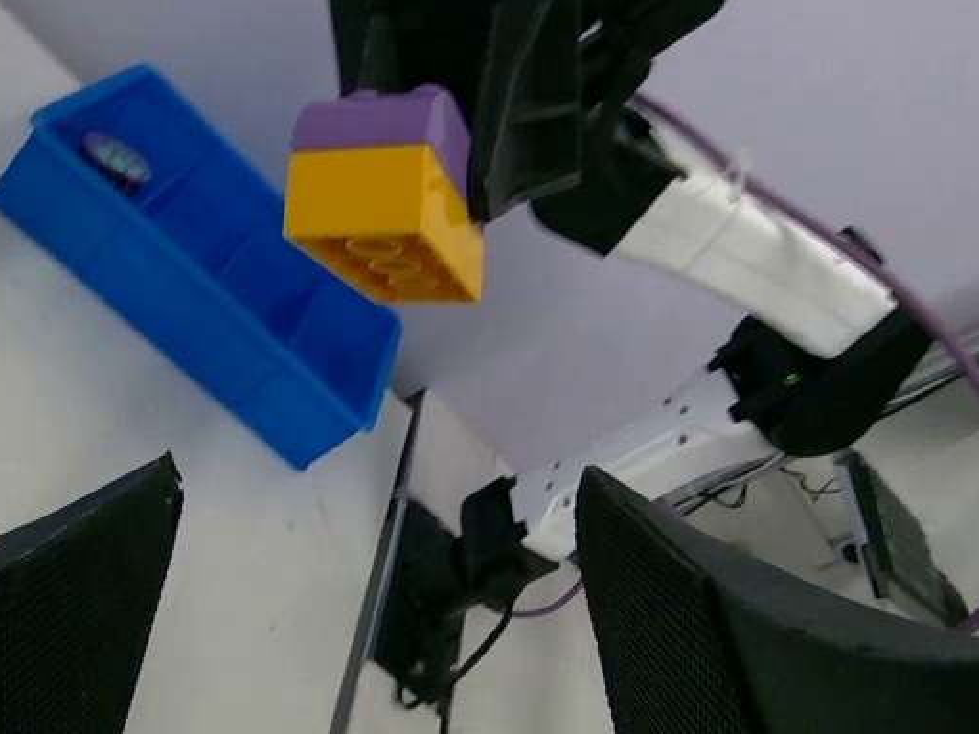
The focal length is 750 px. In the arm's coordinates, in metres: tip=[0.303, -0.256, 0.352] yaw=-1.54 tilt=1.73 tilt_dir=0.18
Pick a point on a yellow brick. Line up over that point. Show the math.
Yellow brick: at (382, 219)
Going straight down, the gripper lands: below the image
Offset right in the image ~ -0.025 m
Offset up in the image ~ 0.038 m
Image right, in the arm's axes = (cos(yaw), sin(yaw)) = (cos(-1.54), sin(-1.54)) = (0.031, -1.000)
Image up, in the arm's axes = (-sin(yaw), cos(yaw)) = (1.000, 0.031)
Move = offset right * image right + offset up * image up = -0.025 * (0.031, -1.000) + 0.038 * (1.000, 0.031) = (0.037, 0.026) m
New position = tip + move = (0.303, -0.256) + (0.037, 0.026) = (0.340, -0.230) m
Distance to move = sqrt(0.037**2 + 0.026**2) = 0.045 m
Lined up to begin with (within 0.02 m)? 0.045 >= 0.02, so no
